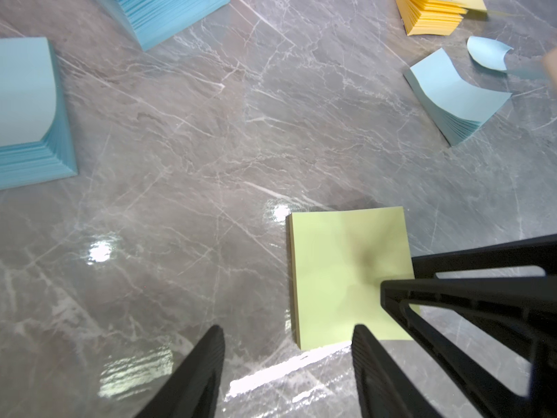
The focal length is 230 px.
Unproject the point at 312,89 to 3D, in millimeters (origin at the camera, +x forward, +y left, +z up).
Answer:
(180, -27, 88)

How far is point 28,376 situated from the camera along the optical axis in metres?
0.117

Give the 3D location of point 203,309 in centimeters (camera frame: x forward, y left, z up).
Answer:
(13.8, 4.3, -5.4)

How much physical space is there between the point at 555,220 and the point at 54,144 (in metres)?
0.401

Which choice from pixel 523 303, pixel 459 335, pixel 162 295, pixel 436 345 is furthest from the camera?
pixel 459 335

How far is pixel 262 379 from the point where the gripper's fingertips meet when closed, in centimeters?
6.3

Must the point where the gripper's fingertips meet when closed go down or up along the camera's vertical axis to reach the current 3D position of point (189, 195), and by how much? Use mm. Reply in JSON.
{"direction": "up", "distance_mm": 57}

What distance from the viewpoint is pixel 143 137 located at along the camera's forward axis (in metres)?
0.147

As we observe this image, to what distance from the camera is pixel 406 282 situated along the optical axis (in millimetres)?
117

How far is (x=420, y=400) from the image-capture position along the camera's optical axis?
0.199 ft

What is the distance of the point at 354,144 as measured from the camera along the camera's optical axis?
18.1 cm

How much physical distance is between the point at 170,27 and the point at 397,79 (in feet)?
0.606

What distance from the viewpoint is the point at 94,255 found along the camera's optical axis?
131 mm

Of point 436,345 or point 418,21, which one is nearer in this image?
point 436,345

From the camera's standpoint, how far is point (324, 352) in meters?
0.149

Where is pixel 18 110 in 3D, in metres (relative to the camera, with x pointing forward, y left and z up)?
(0.124, 0.132, 0.047)

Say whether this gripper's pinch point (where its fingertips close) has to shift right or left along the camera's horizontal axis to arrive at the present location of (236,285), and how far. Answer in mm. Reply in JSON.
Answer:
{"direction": "left", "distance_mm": 30}

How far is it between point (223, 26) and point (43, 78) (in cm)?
11.3

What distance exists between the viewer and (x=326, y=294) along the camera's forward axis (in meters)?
0.148

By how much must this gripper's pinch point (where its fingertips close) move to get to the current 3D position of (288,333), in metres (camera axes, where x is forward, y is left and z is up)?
(0.050, -0.002, -0.023)

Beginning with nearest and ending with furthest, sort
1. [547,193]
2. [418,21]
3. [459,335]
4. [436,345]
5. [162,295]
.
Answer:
[436,345]
[162,295]
[459,335]
[418,21]
[547,193]

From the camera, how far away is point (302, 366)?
0.145m

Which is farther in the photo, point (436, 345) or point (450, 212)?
point (450, 212)

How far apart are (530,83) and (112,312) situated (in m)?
0.436

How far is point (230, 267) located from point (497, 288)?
0.126 metres

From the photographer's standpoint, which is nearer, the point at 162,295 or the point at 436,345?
the point at 436,345

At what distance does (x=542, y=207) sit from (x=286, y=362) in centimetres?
28.2
